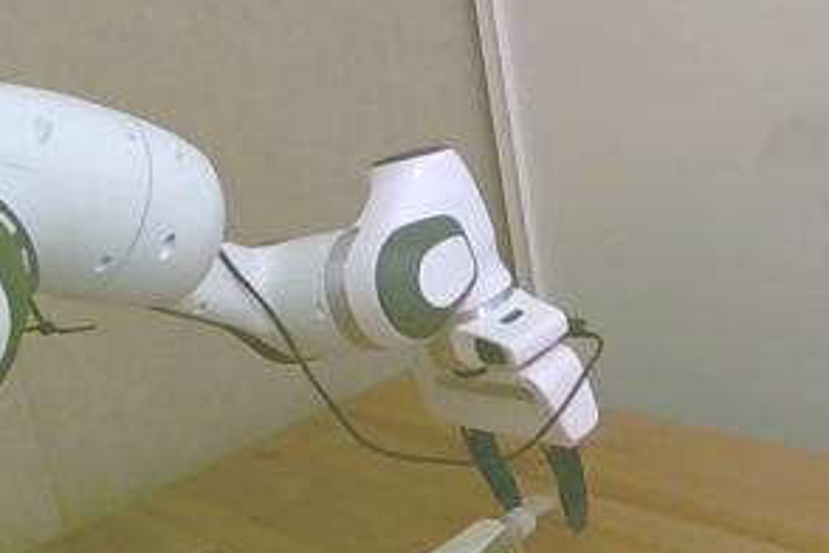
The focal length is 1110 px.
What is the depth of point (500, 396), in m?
0.921
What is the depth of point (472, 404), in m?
0.959
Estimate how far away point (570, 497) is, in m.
0.933
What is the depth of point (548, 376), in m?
0.865
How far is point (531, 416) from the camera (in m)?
0.900
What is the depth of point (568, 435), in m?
0.875
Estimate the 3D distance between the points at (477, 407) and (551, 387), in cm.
11.6
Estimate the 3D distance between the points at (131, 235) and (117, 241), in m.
0.008
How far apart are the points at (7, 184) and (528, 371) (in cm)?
42.6
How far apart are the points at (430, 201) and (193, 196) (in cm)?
24.9
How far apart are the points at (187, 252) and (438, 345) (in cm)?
31.0
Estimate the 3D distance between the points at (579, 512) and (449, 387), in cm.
15.6
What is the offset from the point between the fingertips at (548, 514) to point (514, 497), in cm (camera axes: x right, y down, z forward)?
-3.2, -1.0, 2.4
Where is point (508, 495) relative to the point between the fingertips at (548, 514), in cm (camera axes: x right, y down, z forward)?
-3.7, -1.3, 2.0
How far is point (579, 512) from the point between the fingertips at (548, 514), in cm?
5.3
